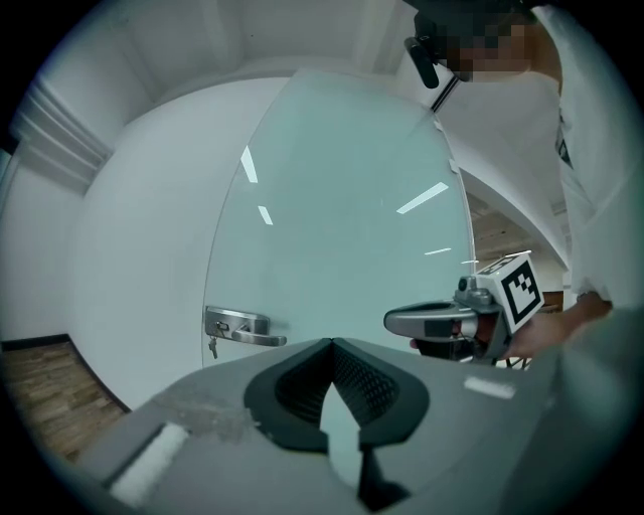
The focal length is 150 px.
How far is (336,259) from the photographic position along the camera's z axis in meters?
0.41

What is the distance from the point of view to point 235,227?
0.38 m

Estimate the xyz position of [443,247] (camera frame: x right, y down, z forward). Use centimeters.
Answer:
(43.9, -4.0, 47.6)

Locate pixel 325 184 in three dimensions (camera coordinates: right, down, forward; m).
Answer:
(0.004, -0.220, 0.423)

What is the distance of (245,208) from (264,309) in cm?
27.8

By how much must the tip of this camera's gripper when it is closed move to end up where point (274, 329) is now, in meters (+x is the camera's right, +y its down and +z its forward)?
(-0.138, 0.131, 0.254)

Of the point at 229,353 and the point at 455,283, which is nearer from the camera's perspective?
the point at 229,353

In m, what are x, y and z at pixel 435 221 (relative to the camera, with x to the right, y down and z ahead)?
(0.409, -0.137, 0.479)

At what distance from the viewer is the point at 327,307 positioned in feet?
1.29

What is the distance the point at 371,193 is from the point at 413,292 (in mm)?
338

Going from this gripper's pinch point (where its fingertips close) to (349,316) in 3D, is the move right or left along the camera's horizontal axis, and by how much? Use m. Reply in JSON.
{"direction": "right", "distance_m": 0.062}

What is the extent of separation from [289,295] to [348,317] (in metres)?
0.17

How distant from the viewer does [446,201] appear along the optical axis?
0.51 meters

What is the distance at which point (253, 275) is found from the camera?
369mm

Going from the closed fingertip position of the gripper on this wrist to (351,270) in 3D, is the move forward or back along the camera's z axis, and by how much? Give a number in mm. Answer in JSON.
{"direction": "forward", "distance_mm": 304}

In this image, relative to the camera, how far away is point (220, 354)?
334 millimetres

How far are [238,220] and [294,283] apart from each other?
229 millimetres

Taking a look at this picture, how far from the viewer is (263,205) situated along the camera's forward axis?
15.34 inches

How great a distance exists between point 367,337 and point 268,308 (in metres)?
0.29

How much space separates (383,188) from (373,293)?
1.100 ft

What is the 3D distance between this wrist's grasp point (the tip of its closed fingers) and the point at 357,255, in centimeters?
32.8

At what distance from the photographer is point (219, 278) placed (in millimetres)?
355

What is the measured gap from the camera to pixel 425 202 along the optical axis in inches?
18.85
